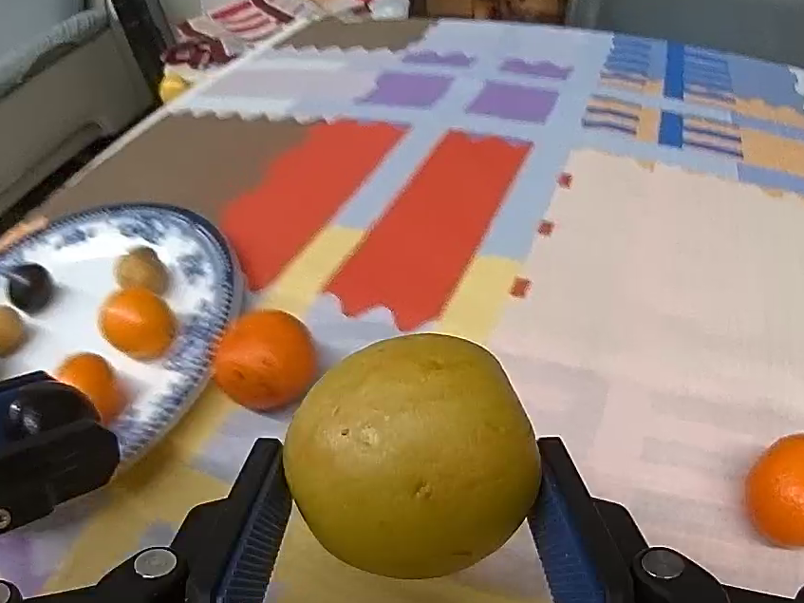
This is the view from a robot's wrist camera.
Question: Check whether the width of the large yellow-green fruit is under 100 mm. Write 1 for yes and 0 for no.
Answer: 1

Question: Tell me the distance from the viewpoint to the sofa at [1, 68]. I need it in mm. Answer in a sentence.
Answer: Looking through the camera, the sofa is about 1351 mm away.

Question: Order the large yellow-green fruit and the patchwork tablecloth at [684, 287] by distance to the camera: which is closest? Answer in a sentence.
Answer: Of the large yellow-green fruit and the patchwork tablecloth, the shallower in depth is the large yellow-green fruit.

